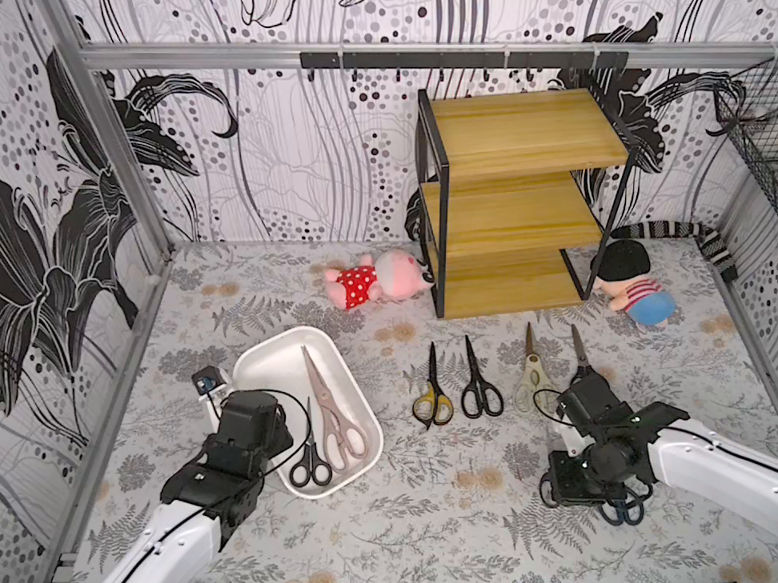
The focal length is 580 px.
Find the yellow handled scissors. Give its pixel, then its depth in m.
(435, 408), 0.980 m
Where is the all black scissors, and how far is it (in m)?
(480, 396), 1.001 m
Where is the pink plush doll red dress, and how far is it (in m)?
(394, 274), 1.096 m
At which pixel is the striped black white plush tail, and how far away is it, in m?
(715, 245), 1.228 m
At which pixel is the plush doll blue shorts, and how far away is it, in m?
(623, 267), 1.088 m
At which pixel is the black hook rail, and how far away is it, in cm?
(307, 61), 92.5 cm
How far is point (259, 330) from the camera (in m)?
1.106
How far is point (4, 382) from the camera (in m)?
0.806
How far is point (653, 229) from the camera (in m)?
1.232
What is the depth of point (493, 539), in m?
0.854
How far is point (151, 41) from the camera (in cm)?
93.1
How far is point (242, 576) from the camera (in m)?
0.827
